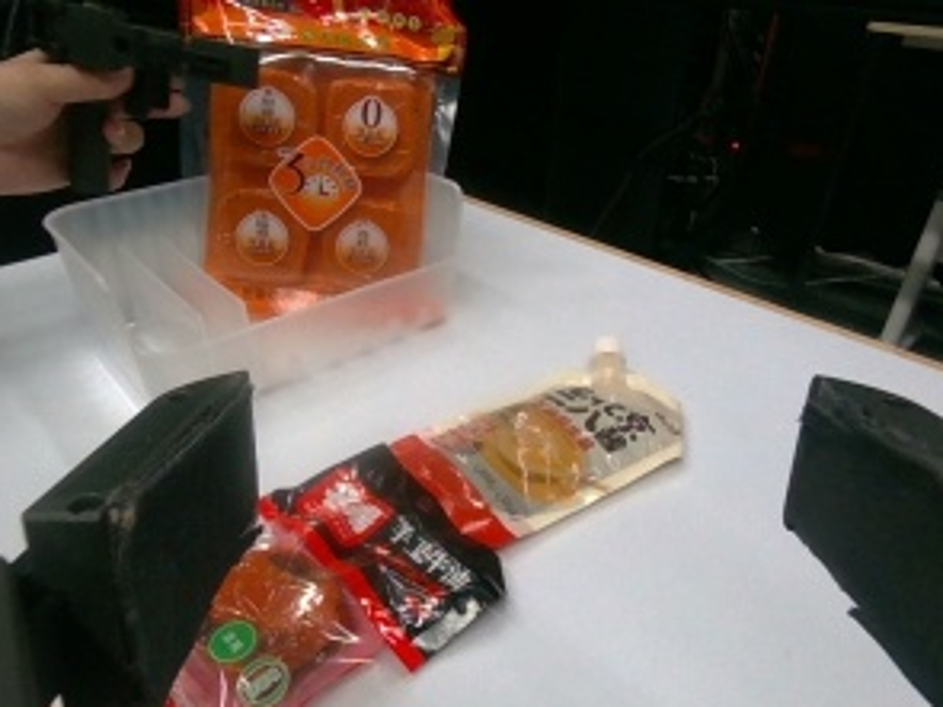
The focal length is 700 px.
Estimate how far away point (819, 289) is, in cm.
191.8
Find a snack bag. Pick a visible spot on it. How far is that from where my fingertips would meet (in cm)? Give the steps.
Where the fingertips would meet: pixel (507, 423), depth ≈ 11.2 cm
Snack bag: pixel (327, 139), depth ≈ 46.1 cm
Forward = object depth - fingertip depth = 46.1 - 11.2 = 34.9 cm
Right of the fingertips ≈ -9.1 cm
Down from the fingertips ≈ -16.8 cm
Distance = √(forward² + right² + down²) = √(34.9² + (-9.1)² + (-16.8)²) = 39.8 cm
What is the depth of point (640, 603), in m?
0.297
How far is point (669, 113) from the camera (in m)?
1.553
